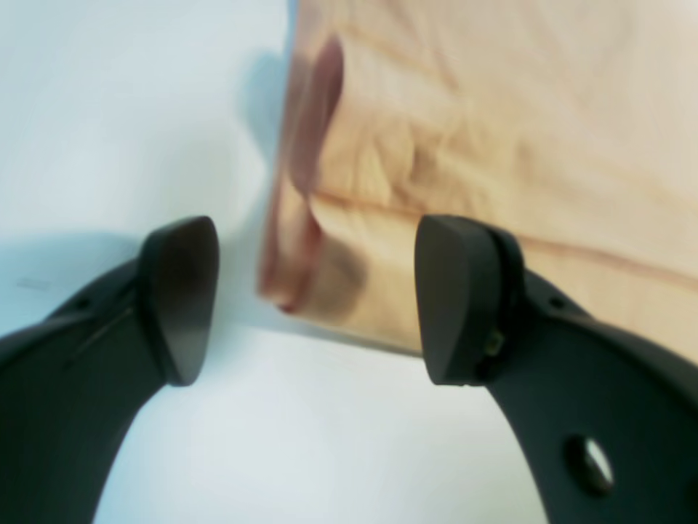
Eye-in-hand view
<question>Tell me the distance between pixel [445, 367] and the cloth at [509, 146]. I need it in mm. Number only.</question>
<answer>148</answer>
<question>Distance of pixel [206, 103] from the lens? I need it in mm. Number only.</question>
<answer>145</answer>
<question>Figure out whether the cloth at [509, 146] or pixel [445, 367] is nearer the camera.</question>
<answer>pixel [445, 367]</answer>
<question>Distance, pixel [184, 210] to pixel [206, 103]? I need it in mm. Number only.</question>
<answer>43</answer>
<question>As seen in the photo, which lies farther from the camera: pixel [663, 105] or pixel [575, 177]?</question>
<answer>pixel [663, 105]</answer>
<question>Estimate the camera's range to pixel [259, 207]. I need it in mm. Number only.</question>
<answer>145</answer>
